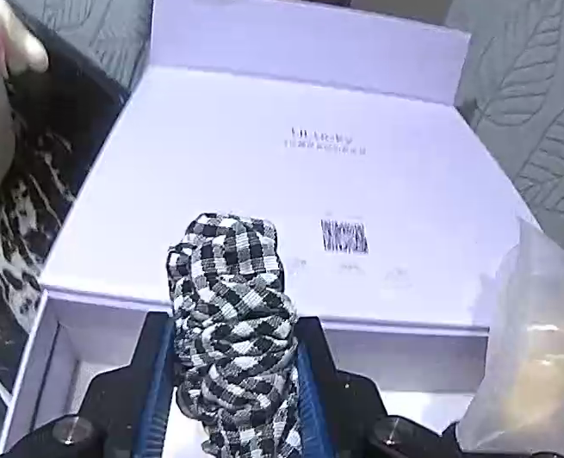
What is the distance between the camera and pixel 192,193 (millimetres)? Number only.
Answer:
227
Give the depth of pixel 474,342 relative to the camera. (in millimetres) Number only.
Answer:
194
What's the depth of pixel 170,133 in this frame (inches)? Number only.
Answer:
10.5
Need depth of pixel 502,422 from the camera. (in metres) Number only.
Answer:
0.122
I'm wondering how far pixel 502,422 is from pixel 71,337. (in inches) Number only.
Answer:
6.2
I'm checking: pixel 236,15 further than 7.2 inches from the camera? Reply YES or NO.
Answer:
YES
